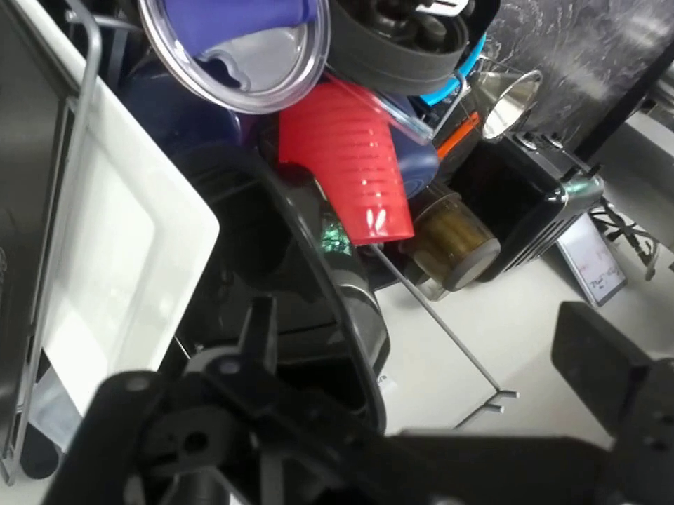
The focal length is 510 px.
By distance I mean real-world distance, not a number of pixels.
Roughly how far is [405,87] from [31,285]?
21.9 centimetres

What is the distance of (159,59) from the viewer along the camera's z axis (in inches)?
7.80

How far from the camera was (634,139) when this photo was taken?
135.0 cm

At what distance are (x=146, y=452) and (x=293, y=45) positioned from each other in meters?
0.190

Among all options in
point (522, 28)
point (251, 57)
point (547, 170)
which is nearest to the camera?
point (251, 57)

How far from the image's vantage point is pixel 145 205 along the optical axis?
20.8 cm

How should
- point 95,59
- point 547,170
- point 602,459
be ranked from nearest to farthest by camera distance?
point 602,459 → point 95,59 → point 547,170

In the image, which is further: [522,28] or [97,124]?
[522,28]

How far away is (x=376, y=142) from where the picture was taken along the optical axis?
10.48 inches

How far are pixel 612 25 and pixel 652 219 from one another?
657 mm

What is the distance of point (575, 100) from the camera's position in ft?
3.619

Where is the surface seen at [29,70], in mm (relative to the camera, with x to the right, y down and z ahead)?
(-135, -80, 223)

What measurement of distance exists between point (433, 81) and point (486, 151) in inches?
30.61

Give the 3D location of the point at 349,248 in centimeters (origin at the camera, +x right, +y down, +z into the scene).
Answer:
(0.5, -0.2, 22.6)

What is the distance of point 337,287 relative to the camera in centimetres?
20.7

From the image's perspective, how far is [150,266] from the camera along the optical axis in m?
0.217

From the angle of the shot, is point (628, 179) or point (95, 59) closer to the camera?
point (95, 59)

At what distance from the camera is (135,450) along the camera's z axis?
87mm

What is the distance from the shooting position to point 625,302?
1.326m

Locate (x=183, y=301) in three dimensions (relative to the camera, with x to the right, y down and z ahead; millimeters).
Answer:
(-59, 19, 196)

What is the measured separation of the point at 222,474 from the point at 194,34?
6.34 inches

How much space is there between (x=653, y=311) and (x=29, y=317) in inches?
55.75

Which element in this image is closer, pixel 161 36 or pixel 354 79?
pixel 161 36
